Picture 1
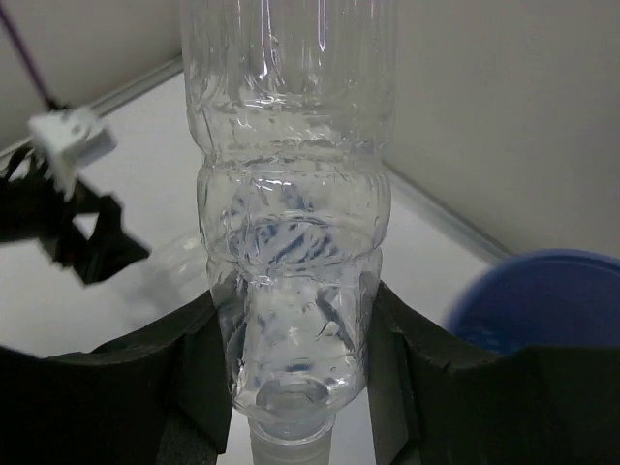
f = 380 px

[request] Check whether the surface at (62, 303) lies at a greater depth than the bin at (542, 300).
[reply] yes
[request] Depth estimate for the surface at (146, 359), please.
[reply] 63mm
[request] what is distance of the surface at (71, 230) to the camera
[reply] 347mm
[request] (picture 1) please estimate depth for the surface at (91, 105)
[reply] 692mm
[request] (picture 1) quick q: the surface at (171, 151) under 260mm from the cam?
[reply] no
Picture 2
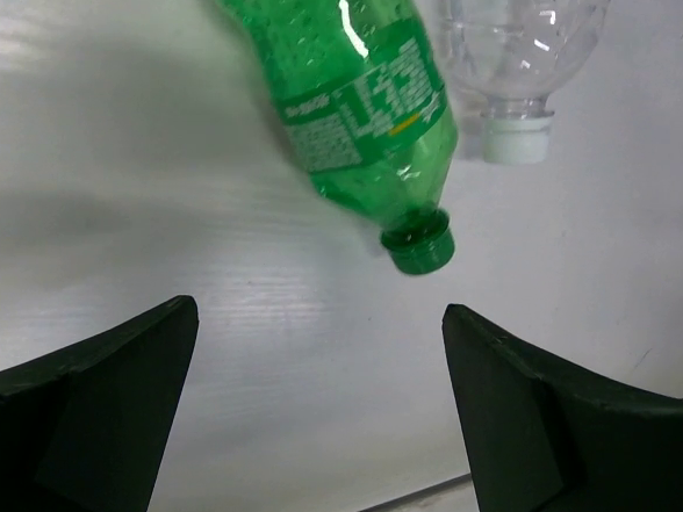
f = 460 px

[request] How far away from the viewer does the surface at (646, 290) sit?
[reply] 413mm
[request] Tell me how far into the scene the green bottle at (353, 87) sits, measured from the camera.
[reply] 141mm
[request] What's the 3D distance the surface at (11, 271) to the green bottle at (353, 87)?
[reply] 133mm
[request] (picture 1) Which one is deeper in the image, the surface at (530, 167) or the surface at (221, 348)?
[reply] the surface at (530, 167)
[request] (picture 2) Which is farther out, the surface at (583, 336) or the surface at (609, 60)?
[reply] the surface at (583, 336)
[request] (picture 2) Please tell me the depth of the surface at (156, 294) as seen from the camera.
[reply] 184mm
